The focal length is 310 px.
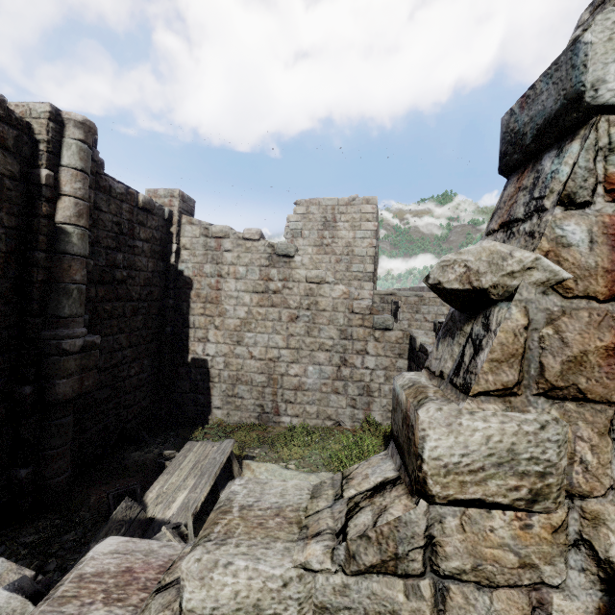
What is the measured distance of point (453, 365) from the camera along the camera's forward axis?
1.82 m

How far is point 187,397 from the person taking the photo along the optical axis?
11.3 m

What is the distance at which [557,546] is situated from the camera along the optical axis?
1.50m

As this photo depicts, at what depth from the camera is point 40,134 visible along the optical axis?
243 inches

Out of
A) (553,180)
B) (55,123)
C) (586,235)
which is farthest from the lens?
(55,123)

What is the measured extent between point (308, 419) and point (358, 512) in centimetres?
949

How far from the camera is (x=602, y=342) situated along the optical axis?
4.88 feet

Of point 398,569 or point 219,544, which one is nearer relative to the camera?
point 398,569

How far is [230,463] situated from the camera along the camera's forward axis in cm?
702

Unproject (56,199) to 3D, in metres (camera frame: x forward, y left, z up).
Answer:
(6.44, 5.26, 2.26)

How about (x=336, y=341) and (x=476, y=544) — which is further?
(x=336, y=341)

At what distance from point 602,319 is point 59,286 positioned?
8264 millimetres

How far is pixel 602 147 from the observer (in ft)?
4.88

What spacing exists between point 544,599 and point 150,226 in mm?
11385

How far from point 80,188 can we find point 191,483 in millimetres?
6659

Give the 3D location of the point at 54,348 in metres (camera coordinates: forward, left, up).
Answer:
(6.20, 5.11, -0.82)

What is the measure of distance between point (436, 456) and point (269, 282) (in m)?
9.82

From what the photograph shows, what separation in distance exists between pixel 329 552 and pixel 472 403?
3.45ft

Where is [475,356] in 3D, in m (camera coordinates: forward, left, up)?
(1.62, -0.88, -0.26)

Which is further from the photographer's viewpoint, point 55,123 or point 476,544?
point 55,123

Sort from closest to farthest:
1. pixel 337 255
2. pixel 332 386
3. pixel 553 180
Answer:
pixel 553 180 < pixel 332 386 < pixel 337 255

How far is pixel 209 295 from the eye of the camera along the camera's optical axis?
1120cm

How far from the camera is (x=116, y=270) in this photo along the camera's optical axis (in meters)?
8.70
